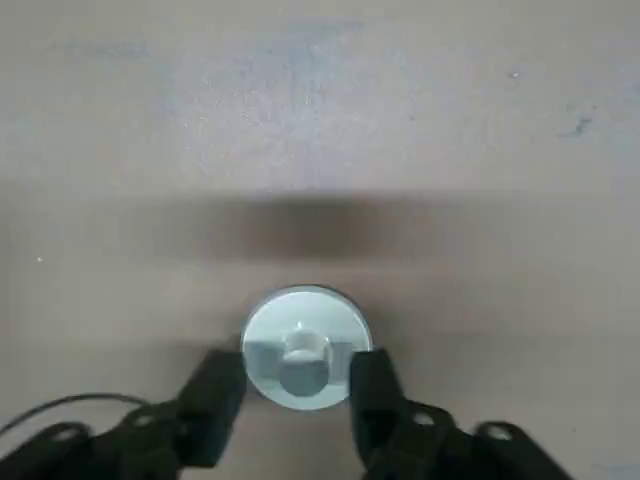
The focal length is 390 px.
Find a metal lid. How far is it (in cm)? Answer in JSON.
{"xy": [305, 347], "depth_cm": 17.3}
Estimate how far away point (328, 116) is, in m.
0.168
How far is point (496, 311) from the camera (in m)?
0.183
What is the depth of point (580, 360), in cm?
18.7
